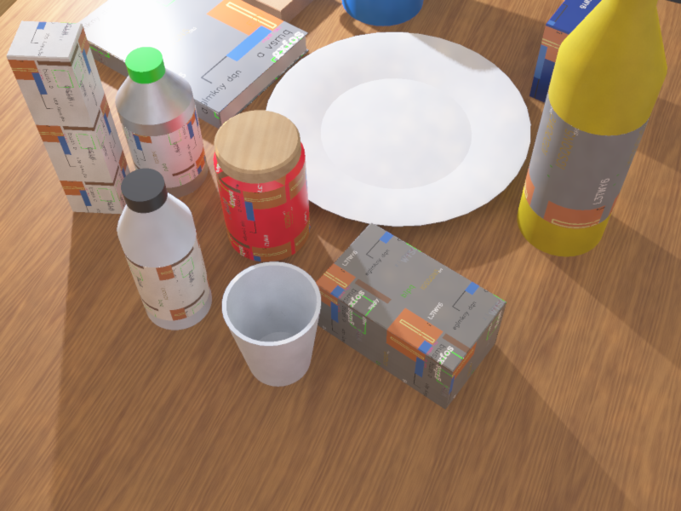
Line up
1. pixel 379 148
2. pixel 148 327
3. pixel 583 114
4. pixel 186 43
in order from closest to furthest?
pixel 583 114 → pixel 148 327 → pixel 379 148 → pixel 186 43

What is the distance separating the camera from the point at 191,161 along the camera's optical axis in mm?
754

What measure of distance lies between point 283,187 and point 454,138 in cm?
22.3

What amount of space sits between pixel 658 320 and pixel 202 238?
1.280ft

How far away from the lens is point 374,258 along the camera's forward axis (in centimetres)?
66.0

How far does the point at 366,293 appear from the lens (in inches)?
25.27

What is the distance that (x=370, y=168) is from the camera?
2.596ft

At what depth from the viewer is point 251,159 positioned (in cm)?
64.6

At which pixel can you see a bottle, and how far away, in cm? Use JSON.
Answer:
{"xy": [163, 252], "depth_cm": 61.3}

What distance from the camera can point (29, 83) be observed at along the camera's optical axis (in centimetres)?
64.2

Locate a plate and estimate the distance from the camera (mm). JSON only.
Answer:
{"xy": [403, 128], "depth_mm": 820}

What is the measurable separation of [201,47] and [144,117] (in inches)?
7.47

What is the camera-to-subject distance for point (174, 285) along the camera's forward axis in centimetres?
64.8

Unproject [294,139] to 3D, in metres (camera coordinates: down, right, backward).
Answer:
(-0.089, -0.035, -0.658)

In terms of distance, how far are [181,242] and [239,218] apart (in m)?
0.08

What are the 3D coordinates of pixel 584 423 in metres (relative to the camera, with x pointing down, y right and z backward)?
(0.127, 0.184, -0.647)

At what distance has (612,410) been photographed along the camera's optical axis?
65.2cm

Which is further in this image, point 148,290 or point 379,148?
point 379,148

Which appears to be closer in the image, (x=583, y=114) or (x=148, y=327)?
(x=583, y=114)
